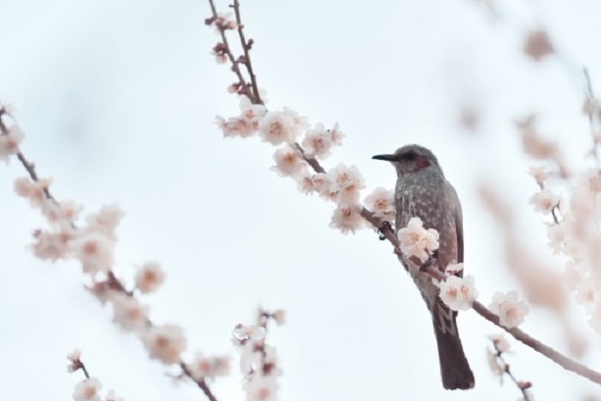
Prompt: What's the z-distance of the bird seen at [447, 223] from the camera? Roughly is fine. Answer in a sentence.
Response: The camera is 1.3 meters from the bird seen at [447, 223].

